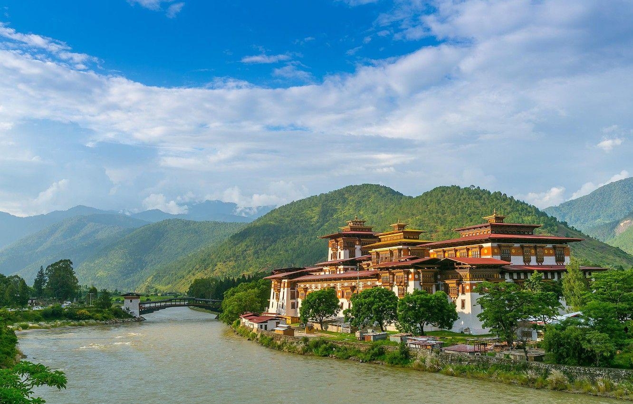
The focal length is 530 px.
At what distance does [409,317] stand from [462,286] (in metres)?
9.38

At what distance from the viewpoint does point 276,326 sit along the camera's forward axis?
2894 inches

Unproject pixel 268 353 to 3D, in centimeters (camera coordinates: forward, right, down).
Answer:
(5906, -528, 1673)

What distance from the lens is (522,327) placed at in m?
47.8

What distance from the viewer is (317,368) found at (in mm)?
48250

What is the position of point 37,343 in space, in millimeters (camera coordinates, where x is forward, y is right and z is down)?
(73062, -38176, 19332)

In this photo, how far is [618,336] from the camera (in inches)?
1481

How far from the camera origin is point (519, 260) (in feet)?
223

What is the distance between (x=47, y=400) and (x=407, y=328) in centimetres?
3340

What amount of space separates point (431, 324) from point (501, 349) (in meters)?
13.8

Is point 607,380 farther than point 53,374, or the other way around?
point 607,380

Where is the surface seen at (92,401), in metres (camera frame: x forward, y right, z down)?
(38.12, -15.95, 14.22)

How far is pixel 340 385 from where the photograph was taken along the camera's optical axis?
4134 cm

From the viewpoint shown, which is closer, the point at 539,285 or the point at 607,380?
the point at 607,380

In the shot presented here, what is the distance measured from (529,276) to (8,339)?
191 ft

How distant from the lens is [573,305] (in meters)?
56.7

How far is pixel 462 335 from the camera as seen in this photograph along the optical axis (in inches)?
2235

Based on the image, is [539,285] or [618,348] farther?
[539,285]

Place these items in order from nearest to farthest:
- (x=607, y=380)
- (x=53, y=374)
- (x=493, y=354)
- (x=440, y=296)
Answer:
(x=53, y=374)
(x=607, y=380)
(x=493, y=354)
(x=440, y=296)

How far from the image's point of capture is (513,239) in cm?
6750

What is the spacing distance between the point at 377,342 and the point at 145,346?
33.0 meters

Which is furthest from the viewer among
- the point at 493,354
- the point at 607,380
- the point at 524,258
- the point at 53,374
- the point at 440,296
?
the point at 524,258

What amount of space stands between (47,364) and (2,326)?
21.7ft
